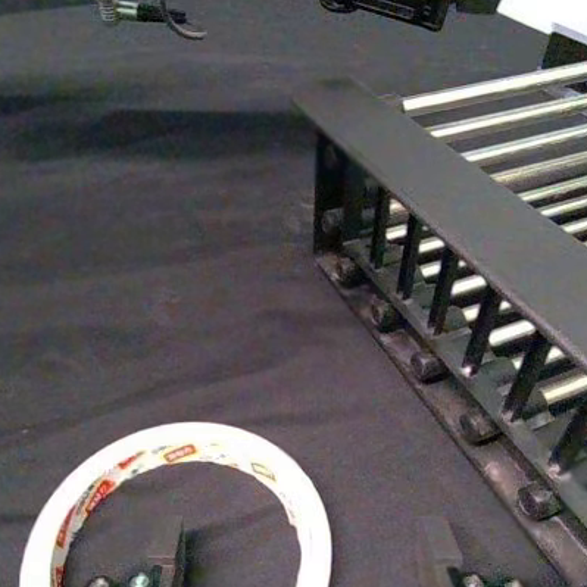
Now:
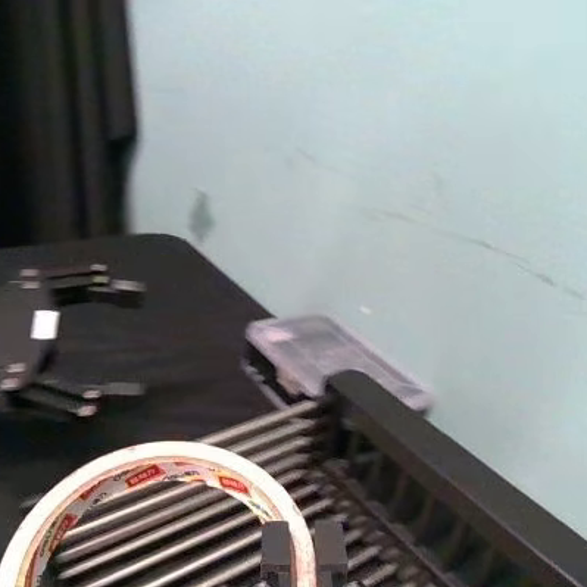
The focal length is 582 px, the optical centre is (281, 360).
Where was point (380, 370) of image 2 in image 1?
out of view
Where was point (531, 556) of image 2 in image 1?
out of view
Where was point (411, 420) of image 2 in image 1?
out of view
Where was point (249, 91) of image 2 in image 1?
out of view
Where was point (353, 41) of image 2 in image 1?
out of view
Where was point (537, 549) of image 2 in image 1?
out of view
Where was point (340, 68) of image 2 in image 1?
out of view
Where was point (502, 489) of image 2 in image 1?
out of view
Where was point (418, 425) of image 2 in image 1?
out of view
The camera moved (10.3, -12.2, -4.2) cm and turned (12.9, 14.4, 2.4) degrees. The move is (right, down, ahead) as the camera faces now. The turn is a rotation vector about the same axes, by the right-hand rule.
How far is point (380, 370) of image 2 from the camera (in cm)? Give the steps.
Same point in image 1: out of view, so can't triangulate
Estimated depth ≈ 49.3 cm
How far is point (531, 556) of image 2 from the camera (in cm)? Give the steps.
Same point in image 1: out of view, so can't triangulate
Estimated depth ≈ 29.3 cm
